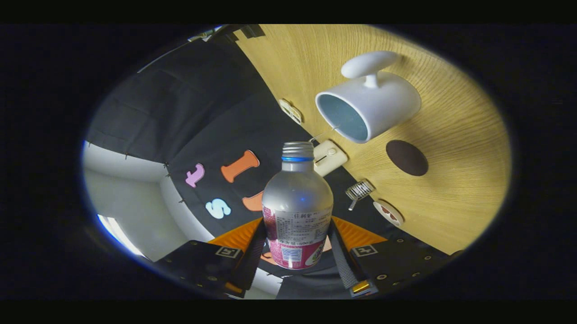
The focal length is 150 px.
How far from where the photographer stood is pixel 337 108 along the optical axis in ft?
0.424

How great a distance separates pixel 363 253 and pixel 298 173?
0.266ft

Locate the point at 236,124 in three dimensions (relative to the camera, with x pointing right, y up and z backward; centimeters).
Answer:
(-36.2, 33.0, -88.5)

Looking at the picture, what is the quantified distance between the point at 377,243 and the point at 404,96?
13.1 cm

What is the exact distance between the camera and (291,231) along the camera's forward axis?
0.350ft

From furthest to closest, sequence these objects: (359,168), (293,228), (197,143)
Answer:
(197,143) > (359,168) > (293,228)

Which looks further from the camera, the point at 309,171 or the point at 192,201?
the point at 192,201

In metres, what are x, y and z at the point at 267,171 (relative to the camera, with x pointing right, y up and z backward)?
(-0.158, -0.026, -0.927)

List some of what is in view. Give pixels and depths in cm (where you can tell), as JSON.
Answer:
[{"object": "table", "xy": [455, 211]}, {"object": "bottle", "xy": [297, 207], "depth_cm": 10.3}, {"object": "white cup", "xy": [367, 108], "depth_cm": 8.2}, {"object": "dark round coaster", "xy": [407, 157], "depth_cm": 18.9}]

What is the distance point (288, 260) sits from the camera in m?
0.114

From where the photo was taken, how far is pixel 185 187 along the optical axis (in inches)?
38.00

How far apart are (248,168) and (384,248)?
0.928 metres

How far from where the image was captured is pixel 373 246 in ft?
0.231

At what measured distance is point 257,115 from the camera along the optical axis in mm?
881

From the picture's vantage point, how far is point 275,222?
110 mm

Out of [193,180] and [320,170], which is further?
[193,180]

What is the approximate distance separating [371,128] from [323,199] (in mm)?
70

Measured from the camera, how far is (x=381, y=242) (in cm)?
7.4
